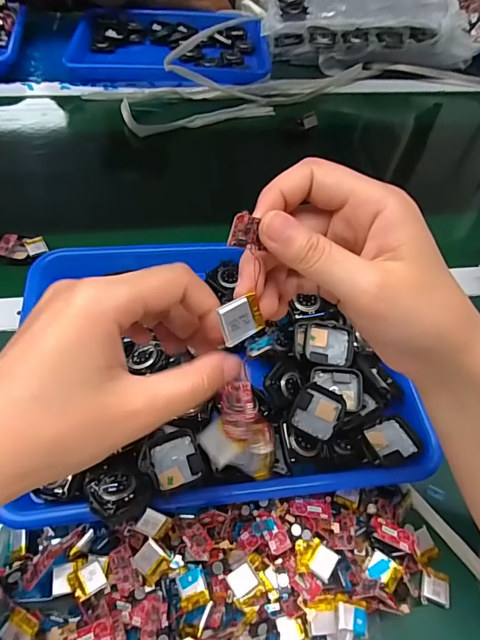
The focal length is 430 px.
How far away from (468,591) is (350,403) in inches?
5.95

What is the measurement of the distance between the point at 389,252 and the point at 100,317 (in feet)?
0.410

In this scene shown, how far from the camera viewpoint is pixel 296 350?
0.367 m

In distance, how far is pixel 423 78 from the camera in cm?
73.1

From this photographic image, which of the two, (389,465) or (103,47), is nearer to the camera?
(389,465)

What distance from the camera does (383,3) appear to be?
0.730 metres

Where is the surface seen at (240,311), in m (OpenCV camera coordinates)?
(0.000, -0.004, 0.193)

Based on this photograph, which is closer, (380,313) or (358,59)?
(380,313)

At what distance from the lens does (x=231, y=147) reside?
696 mm

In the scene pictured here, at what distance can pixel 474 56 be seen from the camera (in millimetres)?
761

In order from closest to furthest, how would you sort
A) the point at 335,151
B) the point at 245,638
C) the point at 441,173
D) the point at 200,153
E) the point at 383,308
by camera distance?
the point at 383,308, the point at 245,638, the point at 200,153, the point at 441,173, the point at 335,151

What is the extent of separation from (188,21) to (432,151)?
129.8 cm

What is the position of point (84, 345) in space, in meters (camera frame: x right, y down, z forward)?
(-0.058, 0.009, 0.161)

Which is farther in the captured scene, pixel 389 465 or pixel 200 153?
pixel 200 153

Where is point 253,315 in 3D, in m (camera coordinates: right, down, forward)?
(0.006, -0.002, 0.196)

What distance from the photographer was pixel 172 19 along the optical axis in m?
0.811

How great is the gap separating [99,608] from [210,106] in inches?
26.16

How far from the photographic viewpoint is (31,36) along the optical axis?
0.802 m

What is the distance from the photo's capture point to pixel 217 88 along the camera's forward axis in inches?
26.54

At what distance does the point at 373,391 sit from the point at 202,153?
504 millimetres

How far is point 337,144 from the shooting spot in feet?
7.069

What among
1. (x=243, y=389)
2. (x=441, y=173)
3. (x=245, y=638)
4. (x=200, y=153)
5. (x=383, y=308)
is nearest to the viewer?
(x=383, y=308)

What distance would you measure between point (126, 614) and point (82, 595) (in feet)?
0.100
